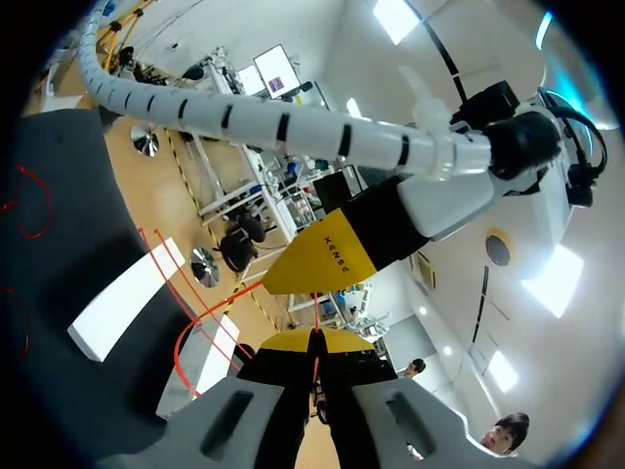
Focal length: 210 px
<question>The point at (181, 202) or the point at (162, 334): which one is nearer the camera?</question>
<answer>point at (162, 334)</answer>
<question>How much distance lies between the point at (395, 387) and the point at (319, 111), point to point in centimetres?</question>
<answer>11</answer>
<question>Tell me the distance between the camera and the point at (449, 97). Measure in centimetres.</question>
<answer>126</answer>
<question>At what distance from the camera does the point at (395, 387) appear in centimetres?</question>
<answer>6</answer>
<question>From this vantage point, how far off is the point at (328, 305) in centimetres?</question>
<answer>549</answer>
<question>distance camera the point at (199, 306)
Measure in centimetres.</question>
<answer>136</answer>
